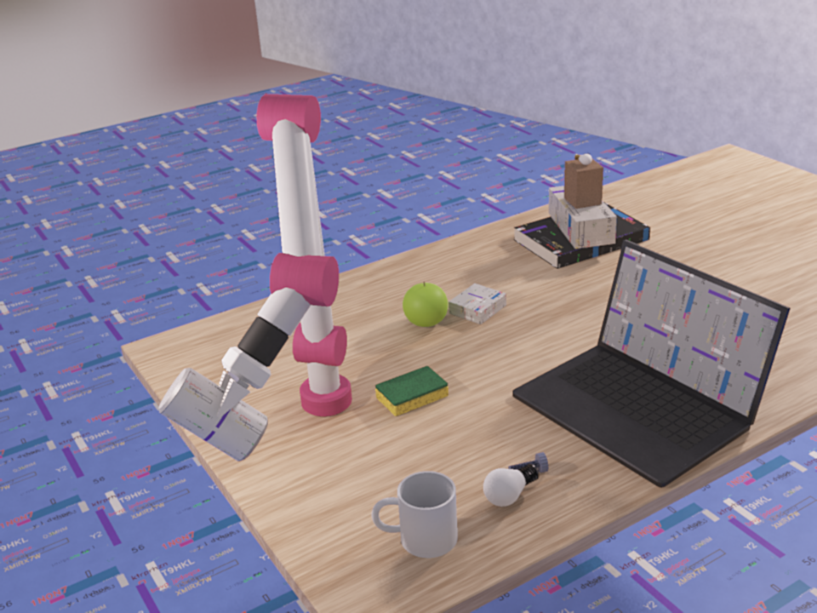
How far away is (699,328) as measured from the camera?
156.9cm

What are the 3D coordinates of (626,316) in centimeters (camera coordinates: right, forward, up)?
(36.7, 167.7, -1.6)

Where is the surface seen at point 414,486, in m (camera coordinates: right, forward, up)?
(0.007, 1.352, -0.244)

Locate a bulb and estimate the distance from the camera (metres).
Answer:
(508,484), 1.375 metres

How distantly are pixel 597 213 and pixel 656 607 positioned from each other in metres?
1.018

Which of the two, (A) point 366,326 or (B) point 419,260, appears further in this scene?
(B) point 419,260

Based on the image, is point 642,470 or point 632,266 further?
point 632,266

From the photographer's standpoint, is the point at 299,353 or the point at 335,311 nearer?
the point at 299,353

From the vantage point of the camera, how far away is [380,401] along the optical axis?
1.632 m

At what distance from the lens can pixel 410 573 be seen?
4.267 ft

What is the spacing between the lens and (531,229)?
6.885 feet

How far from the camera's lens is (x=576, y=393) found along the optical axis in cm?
160.8

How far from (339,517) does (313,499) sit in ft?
0.184

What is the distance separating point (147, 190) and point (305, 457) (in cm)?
359.1

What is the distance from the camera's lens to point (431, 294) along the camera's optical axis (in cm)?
179.5

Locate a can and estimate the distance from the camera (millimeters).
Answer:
[202,418], 1204 millimeters

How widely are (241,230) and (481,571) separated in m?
3.273

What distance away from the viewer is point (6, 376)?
345.5cm

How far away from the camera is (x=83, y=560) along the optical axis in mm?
2649
